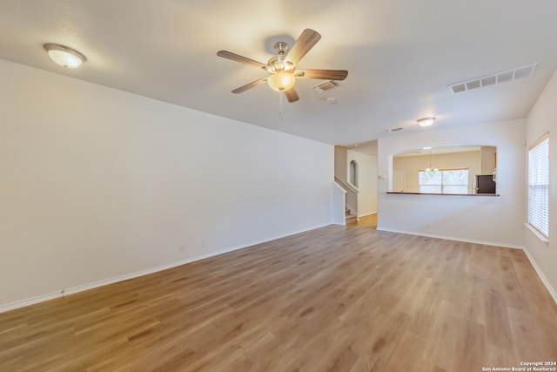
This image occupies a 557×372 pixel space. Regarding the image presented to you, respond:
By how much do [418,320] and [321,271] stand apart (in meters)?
1.41

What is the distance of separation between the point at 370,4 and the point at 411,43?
2.28 ft

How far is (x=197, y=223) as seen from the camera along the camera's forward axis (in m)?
3.90

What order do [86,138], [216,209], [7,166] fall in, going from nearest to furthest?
[7,166] < [86,138] < [216,209]

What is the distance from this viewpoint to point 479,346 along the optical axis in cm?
181

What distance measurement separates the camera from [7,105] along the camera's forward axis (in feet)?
7.82

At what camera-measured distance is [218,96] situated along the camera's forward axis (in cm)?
327

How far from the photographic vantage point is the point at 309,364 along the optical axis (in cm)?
165

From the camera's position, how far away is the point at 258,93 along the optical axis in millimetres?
3170

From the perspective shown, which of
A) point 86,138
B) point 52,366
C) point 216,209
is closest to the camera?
point 52,366

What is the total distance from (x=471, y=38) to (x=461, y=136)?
3911mm

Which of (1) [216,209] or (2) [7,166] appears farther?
(1) [216,209]

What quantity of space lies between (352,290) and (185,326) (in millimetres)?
1949

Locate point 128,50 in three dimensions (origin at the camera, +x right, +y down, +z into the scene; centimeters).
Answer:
(-149, -134, 217)

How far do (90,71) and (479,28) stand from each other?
397cm

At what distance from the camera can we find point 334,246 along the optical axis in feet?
15.2

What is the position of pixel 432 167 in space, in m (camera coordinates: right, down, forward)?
(6.91, -0.82, 9.88)

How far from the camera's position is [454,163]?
9.35 metres

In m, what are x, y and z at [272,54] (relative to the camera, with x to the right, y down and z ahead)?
(-0.06, -1.34, 2.24)

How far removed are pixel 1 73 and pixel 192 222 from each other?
9.12 feet

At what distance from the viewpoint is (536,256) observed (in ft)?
11.3
